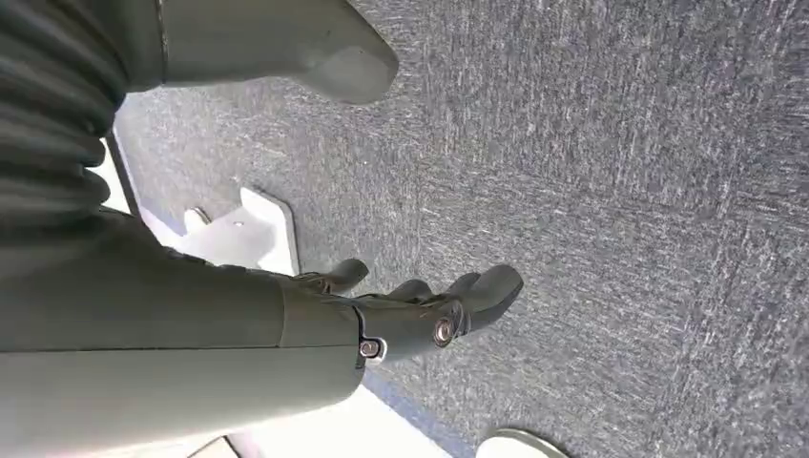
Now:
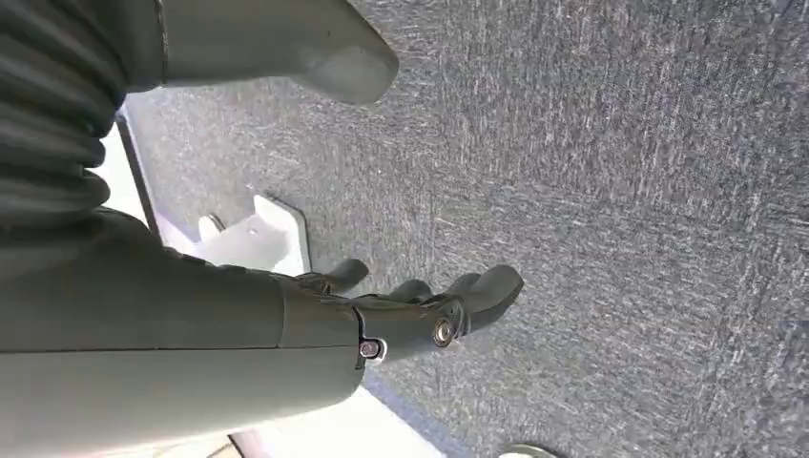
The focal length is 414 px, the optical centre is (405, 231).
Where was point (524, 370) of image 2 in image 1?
[508, 357]
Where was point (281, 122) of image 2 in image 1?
[267, 114]
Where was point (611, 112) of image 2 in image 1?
[590, 103]
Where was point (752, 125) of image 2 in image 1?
[722, 116]
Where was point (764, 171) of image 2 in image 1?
[734, 160]
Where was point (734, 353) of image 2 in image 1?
[706, 335]
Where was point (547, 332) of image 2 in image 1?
[530, 319]
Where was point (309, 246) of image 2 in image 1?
[296, 238]
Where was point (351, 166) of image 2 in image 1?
[337, 157]
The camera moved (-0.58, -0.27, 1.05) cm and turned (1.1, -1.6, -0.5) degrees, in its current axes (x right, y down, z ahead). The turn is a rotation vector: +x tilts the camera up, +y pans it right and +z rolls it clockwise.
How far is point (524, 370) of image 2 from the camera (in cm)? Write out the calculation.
In image 1: (508, 357)
Lens distortion: small
With the camera's turn undone = (508, 357) rotated by (-1.1, 1.6, 0.5) degrees = (520, 368)
Parallax in x = 520 - 524 = -4 px, too small to triangulate
Estimated depth: about 88.3 cm
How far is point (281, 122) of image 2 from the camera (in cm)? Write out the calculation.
In image 1: (267, 114)
Lens distortion: small
With the camera's turn undone = (267, 114) rotated by (-1.1, 1.6, 0.5) degrees = (281, 122)
Parallax in x = 281 - 281 = 0 px, too small to triangulate
Estimated depth: about 130.4 cm
